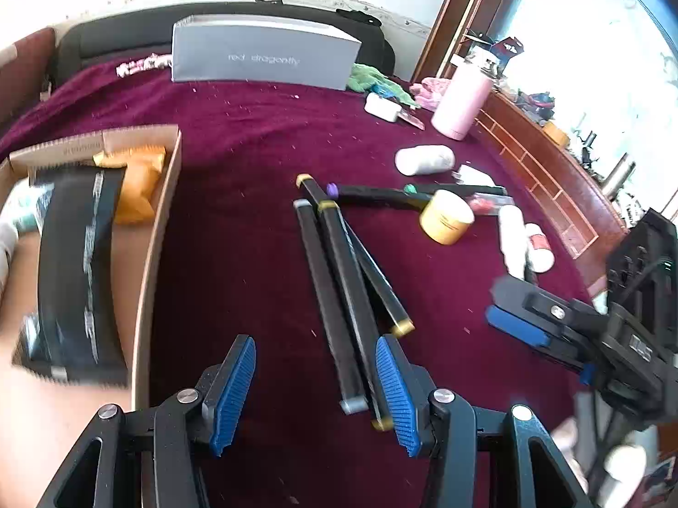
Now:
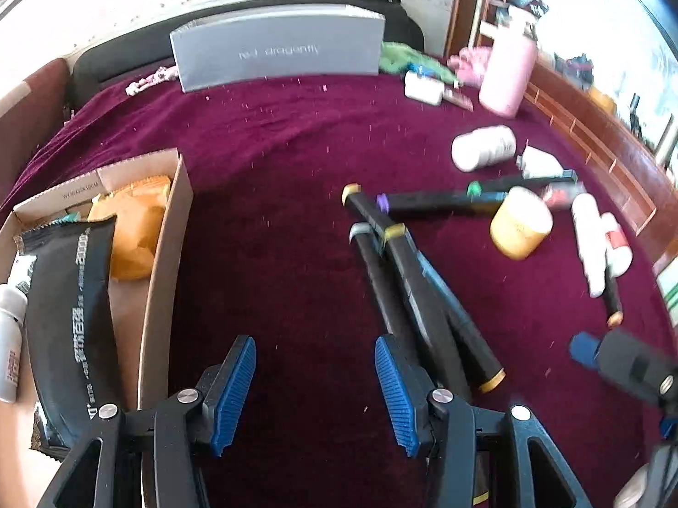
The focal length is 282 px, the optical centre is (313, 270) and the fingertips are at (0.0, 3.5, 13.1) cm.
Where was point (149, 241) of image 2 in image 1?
[147, 195]
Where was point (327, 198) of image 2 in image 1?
[288, 184]
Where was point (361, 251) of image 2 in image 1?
[299, 217]
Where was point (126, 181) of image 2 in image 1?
[126, 147]
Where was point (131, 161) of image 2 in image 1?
[136, 129]
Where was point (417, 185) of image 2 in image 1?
[362, 181]
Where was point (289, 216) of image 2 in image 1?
[257, 194]
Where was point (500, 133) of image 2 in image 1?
[441, 150]
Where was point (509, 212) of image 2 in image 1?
[435, 207]
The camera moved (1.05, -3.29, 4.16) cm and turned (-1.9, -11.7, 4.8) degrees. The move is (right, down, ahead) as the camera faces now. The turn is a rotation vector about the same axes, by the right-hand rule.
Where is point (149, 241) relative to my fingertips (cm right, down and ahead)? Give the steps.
In image 1: (147, 195)
Lens distortion: too large to triangulate
Depth ≈ 14.0 cm
Right of the camera ≈ -9.3 cm
Down from the camera ≈ -1.7 cm
Offset = (right, down, depth) - fingertips = (-9.3, -1.7, 14.0) - (0.0, 3.5, 13.1) = (-9.3, -5.2, 0.9) cm
Between the fingers? no
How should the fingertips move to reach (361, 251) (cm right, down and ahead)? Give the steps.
In image 1: (299, 217)
Lens distortion: small
Without the rotation = (299, 217) rotated by (1.9, 11.7, -4.8) degrees = (352, 206)
Disparity in y = 206 - 251 = -45 px
Pixels from centre = 206 - 270 = -64 px
Depth = (focal length * move down - pixels from centre * move ahead) / disparity = (282 * (-3.29) - (-64) * 4.16) / (-45) = (-927.78 - (-266.24)) / (-45) = -661.54 / (-45) = 14.7 cm
Right of the camera = (x - centre x) * depth / focal length = (361 - 313) * 14.7 / 282 = 2.5 cm
Down from the camera = (y - centre y) * depth / focal length = (251 - 270) * 14.7 / 282 = -1.0 cm
Offset = (right, down, depth) - fingertips = (2.5, -1.0, 14.7) - (0.0, 3.5, 13.1) = (2.5, -4.5, 1.6) cm
Between the fingers? no
